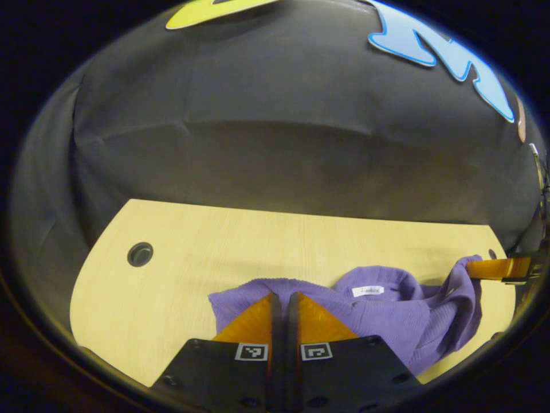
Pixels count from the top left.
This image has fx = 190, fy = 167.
Hey, which is nearer the camera, point column 325, row 184 or point column 345, row 260?
Point column 345, row 260
Depth to point column 223, row 153, please.
Around 317 millimetres
Please determine how far apart point column 258, row 140 and point column 325, row 184 are.
Around 152 millimetres
Camera-to-point column 373, row 263 range?
Around 280 millimetres
